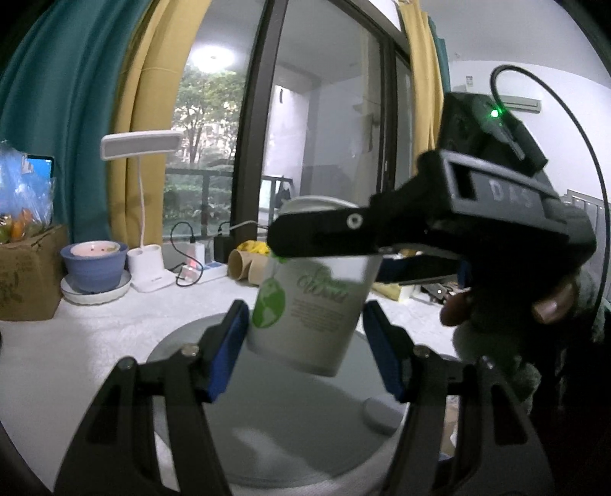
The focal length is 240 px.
How far is the white paper cup at (306, 309) from where the picture was taken?
Close to 9.7 centimetres.

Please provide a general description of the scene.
A gripper with dark jaws is positioned around a printed cup above a light-coloured table. Household items are arranged towards the back of the table, in front of a large window. Teal and yellow curtains hang beside the glass, and greenery is visible outside.

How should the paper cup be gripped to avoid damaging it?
Gently, with light and even pressure.

For this image, determine the depth of the round grey tray at (290, 427).
The camera is 16.9 centimetres from the round grey tray at (290, 427).

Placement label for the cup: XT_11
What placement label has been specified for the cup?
The placement label specified for the cup is XT_11.

What's the camera depth reading for the power strip at (207, 274)?
Roughly 51.2 centimetres from the viewpoint.

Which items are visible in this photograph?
The photograph shows a paper cup, a round grey mat, a lamp, a blue bowl, a cardboard box, a plastic bag, curtains and a window.

